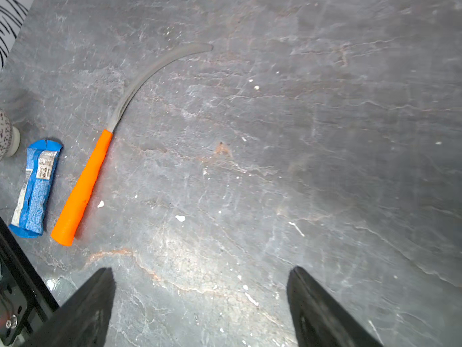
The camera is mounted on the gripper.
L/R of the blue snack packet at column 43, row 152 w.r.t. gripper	left
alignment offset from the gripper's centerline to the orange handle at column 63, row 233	173 mm to the left; 121 mm down
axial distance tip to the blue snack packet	227 mm
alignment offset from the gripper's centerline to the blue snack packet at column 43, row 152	232 mm to the left; 59 mm down
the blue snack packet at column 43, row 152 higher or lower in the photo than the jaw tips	higher
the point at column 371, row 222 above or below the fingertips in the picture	above
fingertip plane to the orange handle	143 mm
